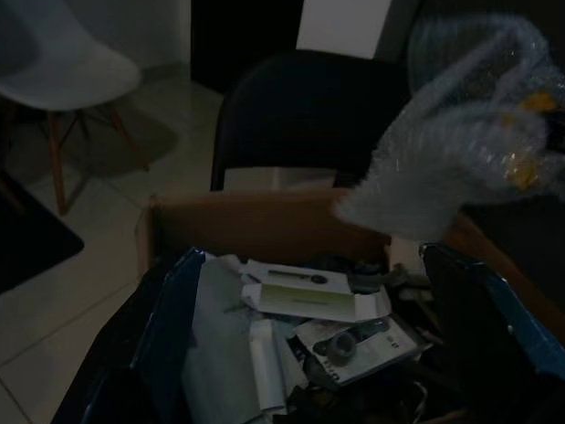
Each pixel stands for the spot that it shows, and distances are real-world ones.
The distance of point <540, 158> from point <477, 305> is about 22.8 cm.
Measured from the camera, point <214, 331> is 42.1 cm away.
The camera is separated from point <276, 301> by 46.1 cm.
The distance from the camera to point <166, 386> is 7.7 cm.
